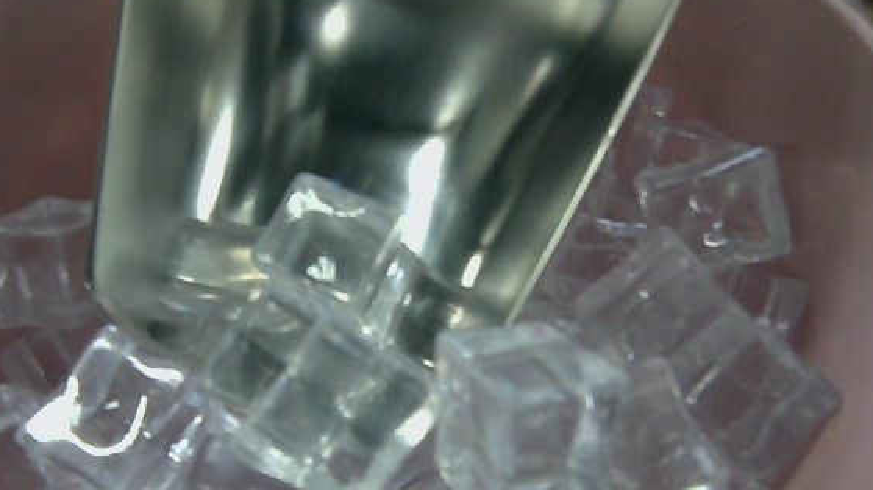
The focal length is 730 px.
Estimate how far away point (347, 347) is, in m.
0.118
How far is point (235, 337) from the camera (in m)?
0.122
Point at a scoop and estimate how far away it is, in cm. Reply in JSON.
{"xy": [450, 74], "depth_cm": 14.7}
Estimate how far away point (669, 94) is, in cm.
18.6
